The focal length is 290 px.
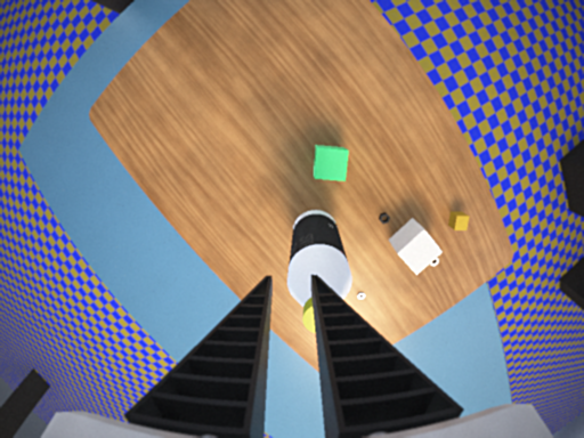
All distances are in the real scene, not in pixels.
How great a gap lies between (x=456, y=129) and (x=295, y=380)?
48.9 centimetres

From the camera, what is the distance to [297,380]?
0.480m

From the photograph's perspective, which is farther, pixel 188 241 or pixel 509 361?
pixel 509 361

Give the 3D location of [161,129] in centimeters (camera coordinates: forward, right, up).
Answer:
(34.6, -17.2, 11.8)

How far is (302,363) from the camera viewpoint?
463 millimetres

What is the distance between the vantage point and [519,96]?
34.89 inches

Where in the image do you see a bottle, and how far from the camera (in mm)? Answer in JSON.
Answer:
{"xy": [316, 259], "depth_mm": 248}

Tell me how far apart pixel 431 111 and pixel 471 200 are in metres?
0.139

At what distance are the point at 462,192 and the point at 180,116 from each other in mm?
391

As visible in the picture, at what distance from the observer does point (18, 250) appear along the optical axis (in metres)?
1.246

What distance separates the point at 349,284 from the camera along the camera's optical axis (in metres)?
0.255

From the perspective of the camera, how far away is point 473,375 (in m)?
0.476

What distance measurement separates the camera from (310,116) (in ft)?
1.101

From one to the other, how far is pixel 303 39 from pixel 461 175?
0.270 meters

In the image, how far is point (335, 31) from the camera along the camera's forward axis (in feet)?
0.980

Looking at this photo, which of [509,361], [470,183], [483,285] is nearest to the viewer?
[470,183]

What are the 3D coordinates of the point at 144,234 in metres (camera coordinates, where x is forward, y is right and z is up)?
(0.396, -0.221, -0.023)

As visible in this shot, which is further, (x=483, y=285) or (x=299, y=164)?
(x=483, y=285)

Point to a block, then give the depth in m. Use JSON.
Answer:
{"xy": [330, 163], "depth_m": 0.318}

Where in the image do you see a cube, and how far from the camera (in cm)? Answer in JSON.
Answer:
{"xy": [414, 245], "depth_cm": 33.5}
